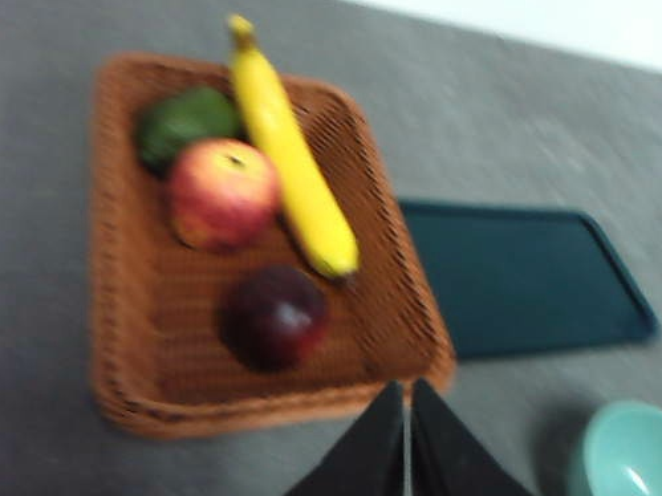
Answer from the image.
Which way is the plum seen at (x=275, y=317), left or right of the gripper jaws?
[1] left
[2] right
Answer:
1
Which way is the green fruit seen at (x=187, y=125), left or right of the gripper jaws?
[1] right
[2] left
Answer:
2
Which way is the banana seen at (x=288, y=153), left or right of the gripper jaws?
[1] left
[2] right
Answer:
1
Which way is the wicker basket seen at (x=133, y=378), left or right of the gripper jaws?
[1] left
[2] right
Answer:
1
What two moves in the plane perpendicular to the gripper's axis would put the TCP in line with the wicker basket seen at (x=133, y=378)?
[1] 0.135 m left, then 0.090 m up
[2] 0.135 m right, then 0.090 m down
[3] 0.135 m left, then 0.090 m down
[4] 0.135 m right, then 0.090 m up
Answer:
3
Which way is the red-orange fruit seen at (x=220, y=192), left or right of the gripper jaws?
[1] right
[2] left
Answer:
2
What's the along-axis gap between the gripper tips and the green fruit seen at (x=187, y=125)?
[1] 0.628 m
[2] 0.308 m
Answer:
2
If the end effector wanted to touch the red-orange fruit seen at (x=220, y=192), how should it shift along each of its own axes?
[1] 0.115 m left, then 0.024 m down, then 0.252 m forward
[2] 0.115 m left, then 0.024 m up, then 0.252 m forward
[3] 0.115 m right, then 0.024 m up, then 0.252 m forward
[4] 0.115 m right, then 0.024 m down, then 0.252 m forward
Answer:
1
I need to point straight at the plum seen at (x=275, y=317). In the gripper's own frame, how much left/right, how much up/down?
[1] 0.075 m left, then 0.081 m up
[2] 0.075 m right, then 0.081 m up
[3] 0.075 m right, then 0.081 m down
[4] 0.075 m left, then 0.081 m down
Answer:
4
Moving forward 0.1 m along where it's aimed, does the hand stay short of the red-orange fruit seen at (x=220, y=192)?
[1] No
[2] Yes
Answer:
2
